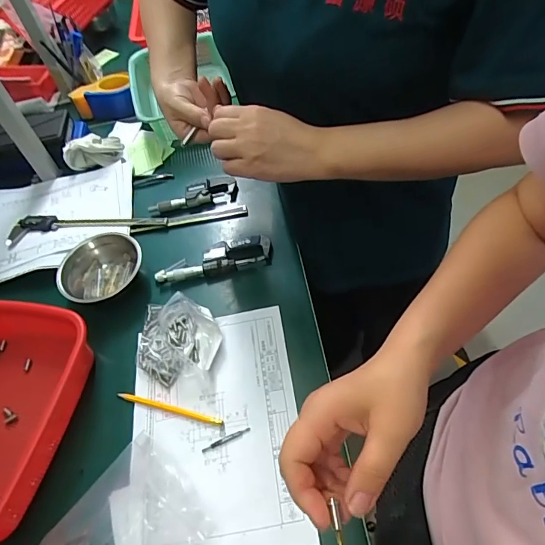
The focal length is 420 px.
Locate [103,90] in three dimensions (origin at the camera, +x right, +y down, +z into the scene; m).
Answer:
(-0.339, -0.366, 0.847)

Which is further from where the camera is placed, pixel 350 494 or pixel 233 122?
pixel 233 122

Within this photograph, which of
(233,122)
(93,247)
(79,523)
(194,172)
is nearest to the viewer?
(233,122)

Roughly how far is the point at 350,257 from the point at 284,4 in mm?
367

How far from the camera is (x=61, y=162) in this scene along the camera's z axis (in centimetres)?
78.2

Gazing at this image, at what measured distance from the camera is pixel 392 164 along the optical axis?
41.2 centimetres

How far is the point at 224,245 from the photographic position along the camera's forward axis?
0.66 meters

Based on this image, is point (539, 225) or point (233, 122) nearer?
point (539, 225)

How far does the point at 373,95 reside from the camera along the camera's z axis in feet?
1.31

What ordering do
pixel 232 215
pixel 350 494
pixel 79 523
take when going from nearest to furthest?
pixel 350 494
pixel 79 523
pixel 232 215

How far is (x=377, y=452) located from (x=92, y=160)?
0.74 meters

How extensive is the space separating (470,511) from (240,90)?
0.51 meters

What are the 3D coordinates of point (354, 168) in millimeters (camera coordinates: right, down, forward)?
(81, -103, 415)

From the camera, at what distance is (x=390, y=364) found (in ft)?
0.91

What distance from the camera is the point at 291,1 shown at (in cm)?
38.5

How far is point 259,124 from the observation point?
0.41m

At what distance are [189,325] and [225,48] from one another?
0.36 meters

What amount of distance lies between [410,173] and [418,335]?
19.5 cm

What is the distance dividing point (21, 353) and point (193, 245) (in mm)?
292

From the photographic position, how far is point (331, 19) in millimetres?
352

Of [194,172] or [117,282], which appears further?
[194,172]

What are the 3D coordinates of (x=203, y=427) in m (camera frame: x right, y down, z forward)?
(-0.086, 0.191, 0.522)

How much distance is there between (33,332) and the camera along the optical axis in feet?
1.98
